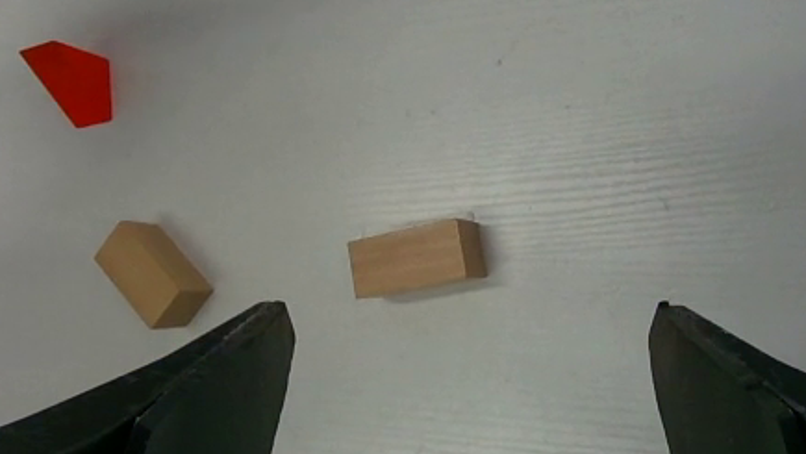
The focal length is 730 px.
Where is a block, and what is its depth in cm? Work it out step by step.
Location: (141, 258)
Endpoints: (114, 229), (191, 319)
Span in pixels = sqrt((191 - 114)**2 + (319 - 229)**2) = 118 px
Actual span ~ 5.6 cm
Distance from the camera = focal length * actual span / span in pixels = 730 * 5.6 / 118 = 34.6 cm
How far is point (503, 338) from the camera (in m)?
0.301
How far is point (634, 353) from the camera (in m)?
0.283
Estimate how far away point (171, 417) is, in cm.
9.2
